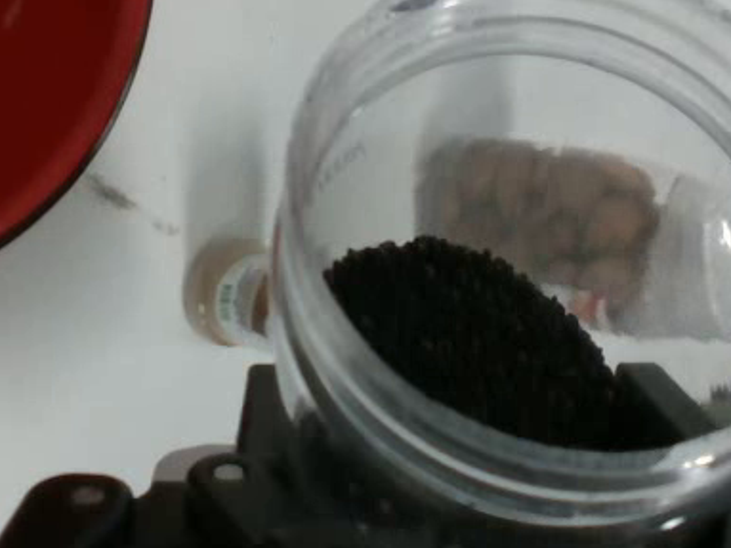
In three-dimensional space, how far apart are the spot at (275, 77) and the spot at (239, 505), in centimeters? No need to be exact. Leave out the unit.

28

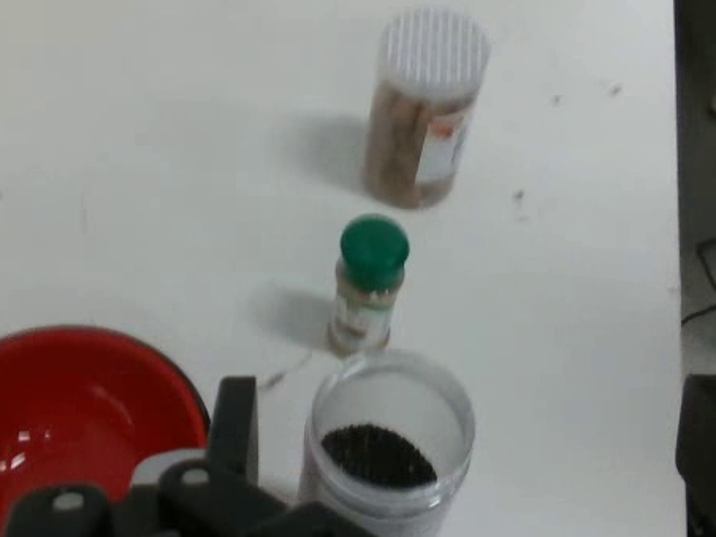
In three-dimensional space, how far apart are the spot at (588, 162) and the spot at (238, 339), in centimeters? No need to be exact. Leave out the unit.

28

